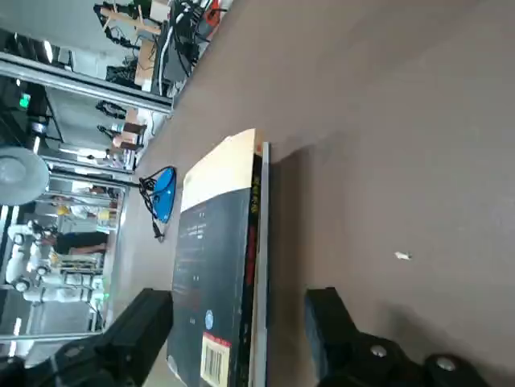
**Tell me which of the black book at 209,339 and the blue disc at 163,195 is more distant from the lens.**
the blue disc

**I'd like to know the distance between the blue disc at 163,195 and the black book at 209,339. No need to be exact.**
It's about 0.55m.

